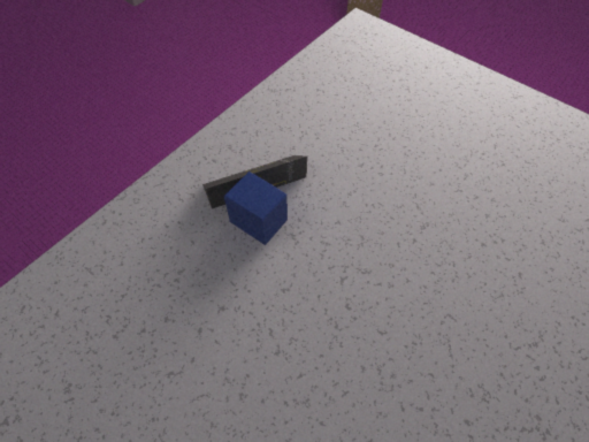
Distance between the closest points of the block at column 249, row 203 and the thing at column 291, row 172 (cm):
0.5
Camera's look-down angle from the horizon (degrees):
58
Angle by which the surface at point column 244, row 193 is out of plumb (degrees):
90
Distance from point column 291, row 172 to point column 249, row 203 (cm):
9.3
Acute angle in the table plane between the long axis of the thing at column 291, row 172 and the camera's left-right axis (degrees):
23
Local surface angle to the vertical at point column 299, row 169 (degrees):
0
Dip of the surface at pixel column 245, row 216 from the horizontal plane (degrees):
89
